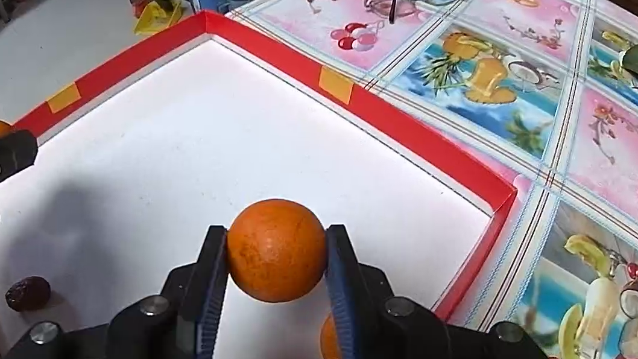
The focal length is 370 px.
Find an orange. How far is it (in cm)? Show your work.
Pixel: (276, 240)
Endpoints: (272, 199), (280, 302)
Apparent size = sqrt((280 - 272)**2 + (302 - 199)**2) = 103 px
True size ~ 3.0 cm
Distance from the camera = focal length * true size / apparent size = 370 * 3.0 / 103 = 10.8 cm
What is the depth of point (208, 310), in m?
0.076
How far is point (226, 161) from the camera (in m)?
0.214
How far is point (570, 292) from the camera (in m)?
0.138
